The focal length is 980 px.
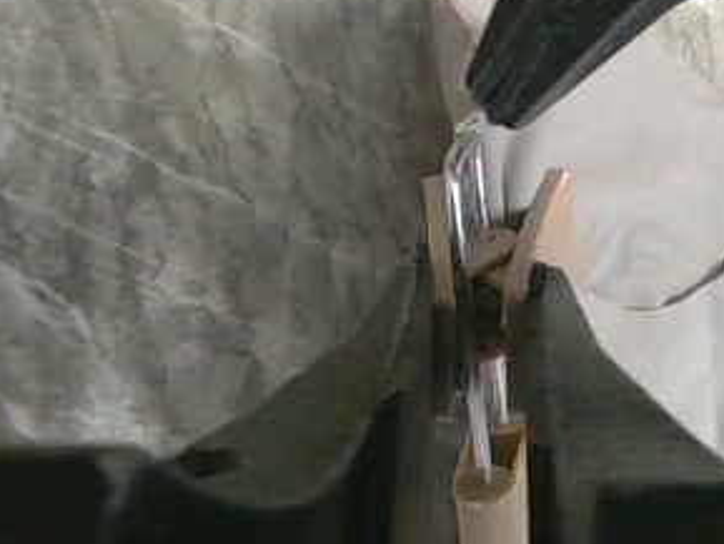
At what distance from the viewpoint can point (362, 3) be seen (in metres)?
0.241

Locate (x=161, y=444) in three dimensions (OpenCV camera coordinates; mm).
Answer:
(-40, 35, 216)

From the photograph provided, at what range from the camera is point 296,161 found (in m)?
0.232

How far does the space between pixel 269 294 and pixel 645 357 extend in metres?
0.111

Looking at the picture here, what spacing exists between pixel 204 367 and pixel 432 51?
0.096 meters

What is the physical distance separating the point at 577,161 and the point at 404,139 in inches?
1.98

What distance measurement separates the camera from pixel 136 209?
21.5cm

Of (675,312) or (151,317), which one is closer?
(151,317)

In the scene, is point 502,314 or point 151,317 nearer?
point 502,314

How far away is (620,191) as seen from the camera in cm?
26.9

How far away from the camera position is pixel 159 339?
21.7 cm

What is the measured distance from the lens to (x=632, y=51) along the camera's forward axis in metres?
0.278

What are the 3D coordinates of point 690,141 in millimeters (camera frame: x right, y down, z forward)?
(99, -39, 284)

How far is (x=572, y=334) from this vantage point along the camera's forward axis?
4.35 inches

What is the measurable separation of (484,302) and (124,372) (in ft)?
0.316

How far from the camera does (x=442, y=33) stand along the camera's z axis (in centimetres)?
24.8

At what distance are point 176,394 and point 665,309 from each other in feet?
0.453

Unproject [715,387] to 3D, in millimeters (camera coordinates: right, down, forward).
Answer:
(105, 35, 286)

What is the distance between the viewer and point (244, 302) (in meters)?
0.225

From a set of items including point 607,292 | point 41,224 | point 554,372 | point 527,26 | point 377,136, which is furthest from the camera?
point 607,292

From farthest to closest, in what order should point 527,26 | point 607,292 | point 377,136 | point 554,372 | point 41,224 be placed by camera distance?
1. point 607,292
2. point 377,136
3. point 41,224
4. point 527,26
5. point 554,372

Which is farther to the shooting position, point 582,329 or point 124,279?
point 124,279

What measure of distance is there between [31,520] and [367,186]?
20.6 centimetres
